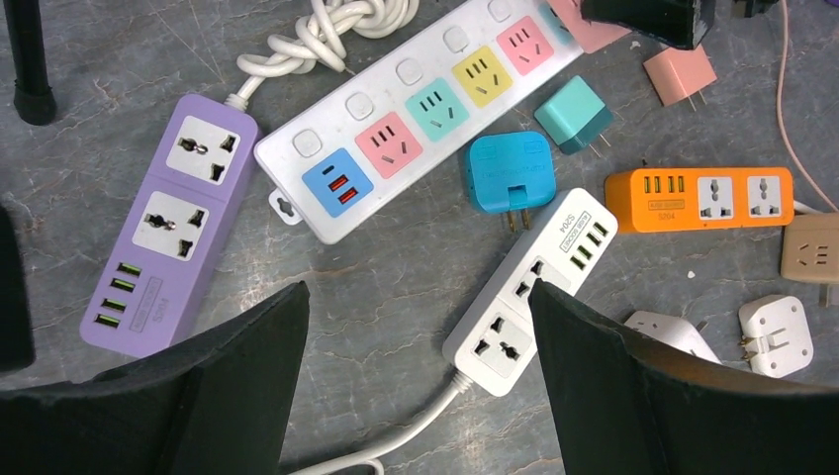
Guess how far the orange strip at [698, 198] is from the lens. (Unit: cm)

33.3 cm.

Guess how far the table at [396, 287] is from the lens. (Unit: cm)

31.0 cm.

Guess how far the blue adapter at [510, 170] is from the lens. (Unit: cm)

31.5 cm.

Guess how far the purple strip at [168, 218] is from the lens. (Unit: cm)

25.2 cm.

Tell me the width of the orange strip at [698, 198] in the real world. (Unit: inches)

1.9 in.

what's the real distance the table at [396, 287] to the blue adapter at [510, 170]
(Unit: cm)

11.9 cm.

